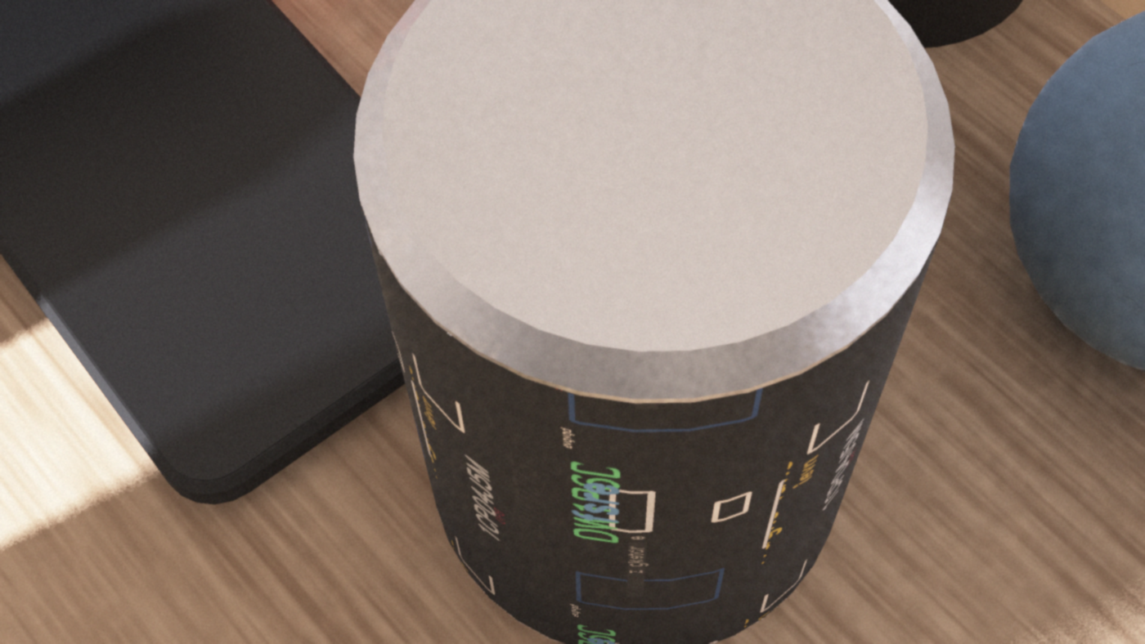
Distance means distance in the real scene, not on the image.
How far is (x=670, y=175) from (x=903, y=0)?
153mm

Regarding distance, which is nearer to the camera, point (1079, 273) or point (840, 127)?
point (840, 127)

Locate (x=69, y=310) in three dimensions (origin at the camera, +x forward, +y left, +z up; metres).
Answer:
(0.292, 0.095, 0.002)

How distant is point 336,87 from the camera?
316 millimetres

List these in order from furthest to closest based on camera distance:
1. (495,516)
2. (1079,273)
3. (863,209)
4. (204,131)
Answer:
(204,131)
(1079,273)
(495,516)
(863,209)

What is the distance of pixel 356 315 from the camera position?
0.952ft

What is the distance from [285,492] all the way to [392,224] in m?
0.11

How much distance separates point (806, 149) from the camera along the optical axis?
18.4cm

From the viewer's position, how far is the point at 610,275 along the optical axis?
6.92 inches

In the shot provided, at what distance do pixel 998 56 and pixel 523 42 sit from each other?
16.7cm

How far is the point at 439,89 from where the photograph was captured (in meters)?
0.19

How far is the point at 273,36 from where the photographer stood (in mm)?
322

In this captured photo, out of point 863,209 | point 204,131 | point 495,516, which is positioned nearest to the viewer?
point 863,209

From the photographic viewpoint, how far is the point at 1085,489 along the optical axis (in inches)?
11.02

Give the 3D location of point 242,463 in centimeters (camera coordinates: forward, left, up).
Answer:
(27.6, 5.9, -2.5)

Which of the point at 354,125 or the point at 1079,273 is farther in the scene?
the point at 354,125

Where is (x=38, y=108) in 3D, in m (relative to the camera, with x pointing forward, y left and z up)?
(0.314, 0.109, 0.044)

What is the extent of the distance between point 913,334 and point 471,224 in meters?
0.14

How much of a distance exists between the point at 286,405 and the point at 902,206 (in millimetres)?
139

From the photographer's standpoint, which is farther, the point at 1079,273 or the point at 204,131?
the point at 204,131

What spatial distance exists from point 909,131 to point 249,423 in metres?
0.14

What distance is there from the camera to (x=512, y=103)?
188 mm

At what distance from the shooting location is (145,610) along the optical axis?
0.27m
